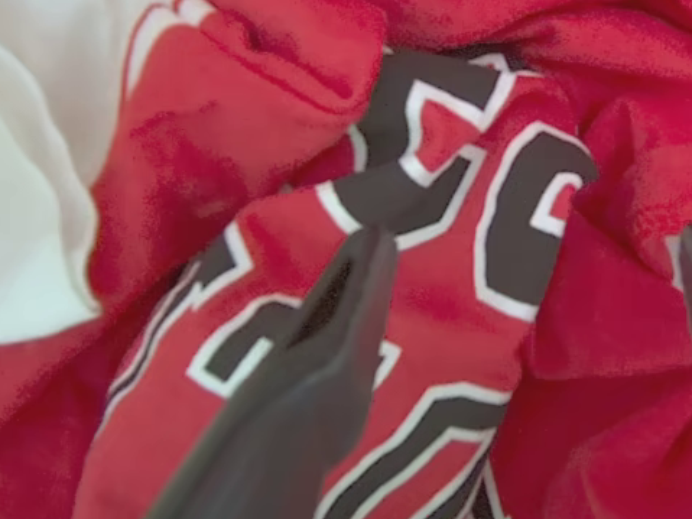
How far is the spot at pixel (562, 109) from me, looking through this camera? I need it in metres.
0.129 m
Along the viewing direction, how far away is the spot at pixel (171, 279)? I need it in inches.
6.0 in
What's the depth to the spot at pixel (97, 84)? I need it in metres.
0.160 m
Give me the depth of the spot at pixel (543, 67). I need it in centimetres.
13.6 cm
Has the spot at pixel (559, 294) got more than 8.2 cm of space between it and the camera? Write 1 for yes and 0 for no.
1
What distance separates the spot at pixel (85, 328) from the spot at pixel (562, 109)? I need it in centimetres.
9.9 cm
